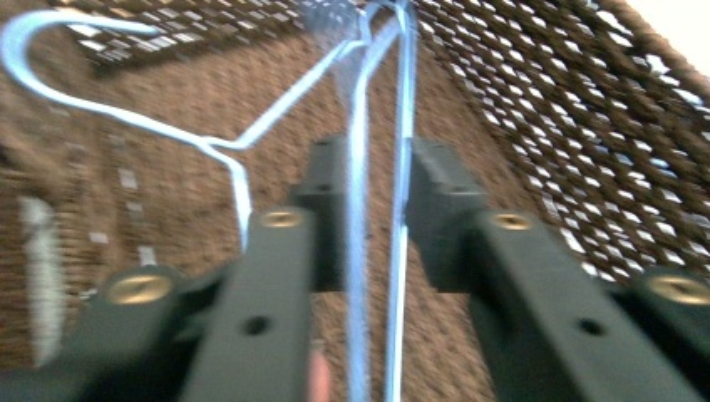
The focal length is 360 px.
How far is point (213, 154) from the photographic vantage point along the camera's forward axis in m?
0.23

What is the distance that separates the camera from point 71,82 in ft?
0.65

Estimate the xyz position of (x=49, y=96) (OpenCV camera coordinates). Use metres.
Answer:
(-0.139, -0.048, 0.164)

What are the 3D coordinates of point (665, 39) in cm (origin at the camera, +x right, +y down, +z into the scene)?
(13.7, -7.2, 16.0)

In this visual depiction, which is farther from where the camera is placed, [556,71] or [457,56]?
[457,56]

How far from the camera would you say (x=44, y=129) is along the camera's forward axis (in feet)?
0.49

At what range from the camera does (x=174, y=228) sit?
0.21 meters

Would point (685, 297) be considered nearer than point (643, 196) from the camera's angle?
Yes

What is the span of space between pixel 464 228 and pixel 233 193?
17.1 centimetres

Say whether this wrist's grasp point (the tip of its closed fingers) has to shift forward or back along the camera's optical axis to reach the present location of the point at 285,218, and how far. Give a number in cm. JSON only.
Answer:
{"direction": "back", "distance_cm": 3.0}

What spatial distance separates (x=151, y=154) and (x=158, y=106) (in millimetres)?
38

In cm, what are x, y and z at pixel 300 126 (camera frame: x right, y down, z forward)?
(-3.7, -5.1, 24.9)

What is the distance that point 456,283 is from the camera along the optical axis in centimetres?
8.5

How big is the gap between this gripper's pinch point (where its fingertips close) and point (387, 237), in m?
0.12

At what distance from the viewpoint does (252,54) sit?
10.69 inches

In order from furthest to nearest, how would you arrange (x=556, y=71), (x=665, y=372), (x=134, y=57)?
(x=134, y=57) → (x=556, y=71) → (x=665, y=372)

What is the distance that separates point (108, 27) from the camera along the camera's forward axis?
23.1cm

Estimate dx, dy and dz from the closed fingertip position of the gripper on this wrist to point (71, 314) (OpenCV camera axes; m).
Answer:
(-0.107, 0.045, 0.022)

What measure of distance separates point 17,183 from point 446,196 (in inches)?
5.41

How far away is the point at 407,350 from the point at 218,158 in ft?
0.53

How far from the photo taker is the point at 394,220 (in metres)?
0.23

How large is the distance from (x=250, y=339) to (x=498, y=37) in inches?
9.86

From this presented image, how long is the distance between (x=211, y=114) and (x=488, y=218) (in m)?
0.22

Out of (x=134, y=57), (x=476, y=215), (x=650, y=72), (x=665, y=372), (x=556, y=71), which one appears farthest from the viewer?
(x=134, y=57)

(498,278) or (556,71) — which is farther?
(556,71)

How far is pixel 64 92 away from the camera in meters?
0.18

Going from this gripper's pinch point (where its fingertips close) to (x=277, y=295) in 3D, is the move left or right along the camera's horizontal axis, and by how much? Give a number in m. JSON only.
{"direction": "left", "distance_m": 0.017}
